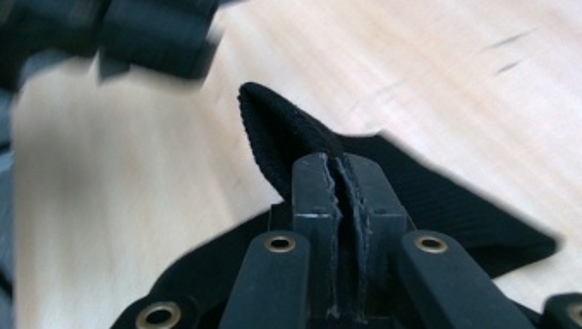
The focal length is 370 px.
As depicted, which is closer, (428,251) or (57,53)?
(428,251)

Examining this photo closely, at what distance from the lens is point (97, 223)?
7.66 inches

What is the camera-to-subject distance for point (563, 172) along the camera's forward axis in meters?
0.182

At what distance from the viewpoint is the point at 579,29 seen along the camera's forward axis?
23.8 cm

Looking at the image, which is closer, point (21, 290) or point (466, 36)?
point (21, 290)

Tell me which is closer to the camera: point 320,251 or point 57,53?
point 320,251

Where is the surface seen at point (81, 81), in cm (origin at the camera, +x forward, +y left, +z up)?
(26.2, 14.6, 5.8)

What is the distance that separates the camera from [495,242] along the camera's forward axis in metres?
0.161

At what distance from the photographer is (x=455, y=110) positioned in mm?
211

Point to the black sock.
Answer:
(280, 131)

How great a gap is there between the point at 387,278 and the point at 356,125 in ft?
0.470

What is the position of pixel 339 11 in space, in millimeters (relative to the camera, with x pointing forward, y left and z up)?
(277, -36, 115)

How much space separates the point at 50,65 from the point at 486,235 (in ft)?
1.001

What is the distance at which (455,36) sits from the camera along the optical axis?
247 millimetres

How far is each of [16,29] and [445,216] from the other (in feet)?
0.574

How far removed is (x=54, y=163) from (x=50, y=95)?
64mm

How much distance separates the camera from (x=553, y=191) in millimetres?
177

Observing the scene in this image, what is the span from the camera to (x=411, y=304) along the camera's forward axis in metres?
0.064
